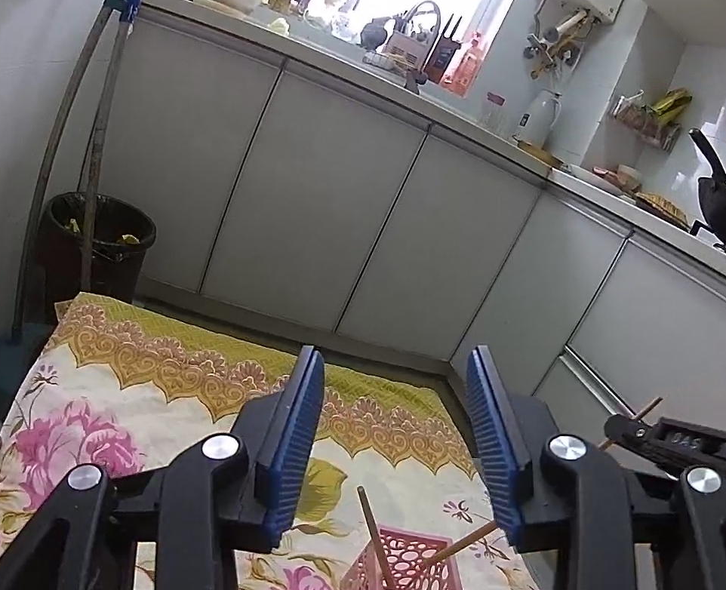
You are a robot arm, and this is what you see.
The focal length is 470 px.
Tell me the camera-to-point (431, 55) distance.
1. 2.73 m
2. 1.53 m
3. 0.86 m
2.
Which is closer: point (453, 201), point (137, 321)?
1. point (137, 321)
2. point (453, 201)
1.
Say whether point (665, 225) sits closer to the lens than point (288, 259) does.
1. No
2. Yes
2.
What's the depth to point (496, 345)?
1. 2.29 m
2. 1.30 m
2.
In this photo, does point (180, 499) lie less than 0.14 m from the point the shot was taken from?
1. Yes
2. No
1.
